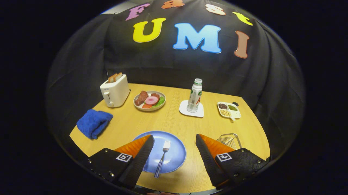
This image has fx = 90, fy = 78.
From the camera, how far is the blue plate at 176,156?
About 24.5 centimeters.

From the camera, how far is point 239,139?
About 29.5 centimeters.

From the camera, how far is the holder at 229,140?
About 30.1 centimeters.

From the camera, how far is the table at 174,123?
About 40.5 centimeters.

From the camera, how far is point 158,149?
About 27.3 centimeters.

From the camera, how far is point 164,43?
About 50.6 centimeters.

